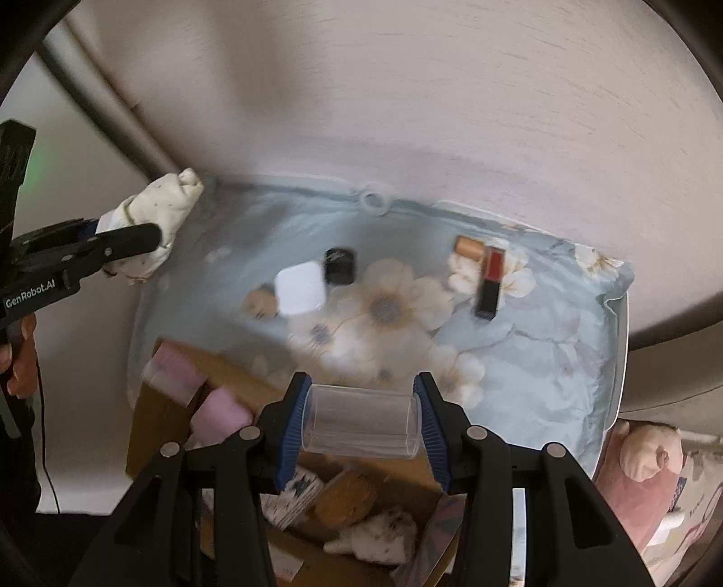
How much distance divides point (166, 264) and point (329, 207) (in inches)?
10.67

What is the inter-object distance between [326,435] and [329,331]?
0.578 feet

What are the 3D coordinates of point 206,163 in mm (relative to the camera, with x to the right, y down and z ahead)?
(-234, -216, 332)

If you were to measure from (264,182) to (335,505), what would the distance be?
15.37 inches

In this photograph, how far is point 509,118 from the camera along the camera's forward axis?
15.6 cm

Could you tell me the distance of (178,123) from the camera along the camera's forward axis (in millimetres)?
254

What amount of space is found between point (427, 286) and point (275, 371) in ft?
0.60

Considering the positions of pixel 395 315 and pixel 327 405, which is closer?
pixel 327 405

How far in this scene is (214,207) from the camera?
0.37 meters

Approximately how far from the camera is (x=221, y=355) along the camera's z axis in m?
0.29

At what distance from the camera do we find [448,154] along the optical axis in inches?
8.58

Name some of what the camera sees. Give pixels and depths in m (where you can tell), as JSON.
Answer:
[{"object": "cardboard box", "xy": [154, 406], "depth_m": 0.209}, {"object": "cork", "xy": [468, 248], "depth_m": 0.275}, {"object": "flowered cloth", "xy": [532, 361], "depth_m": 0.240}, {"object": "lipstick", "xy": [490, 281], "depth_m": 0.256}, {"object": "white bottle", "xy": [298, 288], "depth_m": 0.294}, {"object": "clear plastic tube", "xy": [361, 426]}]

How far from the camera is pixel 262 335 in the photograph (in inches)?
11.51

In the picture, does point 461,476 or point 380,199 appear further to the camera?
point 380,199

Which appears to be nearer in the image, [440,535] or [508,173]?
[440,535]

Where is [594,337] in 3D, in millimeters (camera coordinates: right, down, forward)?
(266, 36, 231)

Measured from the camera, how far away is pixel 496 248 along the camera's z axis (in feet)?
0.88

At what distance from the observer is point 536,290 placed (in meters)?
0.26
